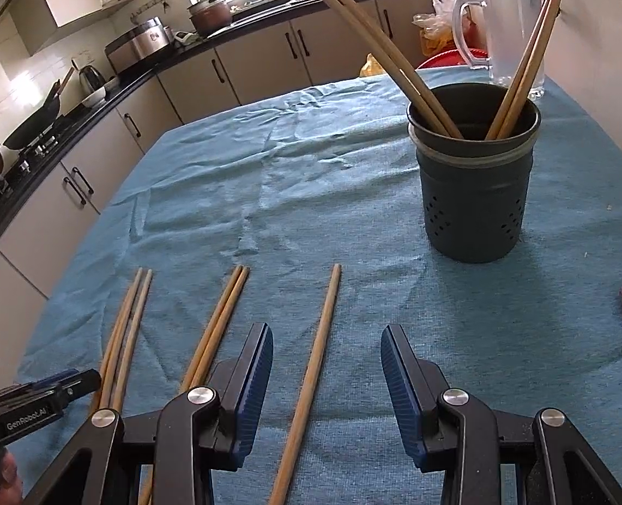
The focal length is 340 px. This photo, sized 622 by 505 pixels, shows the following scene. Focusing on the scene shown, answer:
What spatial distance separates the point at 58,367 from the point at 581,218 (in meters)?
0.510

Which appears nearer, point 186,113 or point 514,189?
point 514,189

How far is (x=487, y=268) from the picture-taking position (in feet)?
0.678

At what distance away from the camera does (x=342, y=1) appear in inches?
6.03

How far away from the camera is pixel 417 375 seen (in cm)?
8.6

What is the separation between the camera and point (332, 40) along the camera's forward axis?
1199mm

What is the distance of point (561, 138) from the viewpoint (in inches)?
10.43

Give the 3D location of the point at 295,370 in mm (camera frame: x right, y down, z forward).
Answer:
(-10, 75, 202)

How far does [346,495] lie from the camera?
141 mm

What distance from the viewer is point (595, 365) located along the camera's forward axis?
13.5 cm

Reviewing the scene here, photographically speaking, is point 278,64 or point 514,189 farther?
point 278,64

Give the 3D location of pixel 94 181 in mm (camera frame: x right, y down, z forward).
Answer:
(-818, -260, 1050)

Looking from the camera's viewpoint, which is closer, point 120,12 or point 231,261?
point 231,261

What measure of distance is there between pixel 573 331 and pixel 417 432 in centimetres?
15.9

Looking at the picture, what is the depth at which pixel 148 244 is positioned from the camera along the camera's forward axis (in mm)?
351

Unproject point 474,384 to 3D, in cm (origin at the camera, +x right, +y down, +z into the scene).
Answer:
(9.1, 7.5, 16.1)

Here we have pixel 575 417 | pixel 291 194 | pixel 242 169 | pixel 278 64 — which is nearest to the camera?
pixel 575 417

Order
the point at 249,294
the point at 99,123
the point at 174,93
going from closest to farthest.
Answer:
the point at 249,294
the point at 99,123
the point at 174,93

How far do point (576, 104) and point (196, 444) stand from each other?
1.598ft

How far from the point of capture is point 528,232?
212 millimetres

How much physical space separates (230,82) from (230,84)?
0.038ft

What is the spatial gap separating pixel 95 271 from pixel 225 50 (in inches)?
51.72

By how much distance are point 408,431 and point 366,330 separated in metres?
0.132
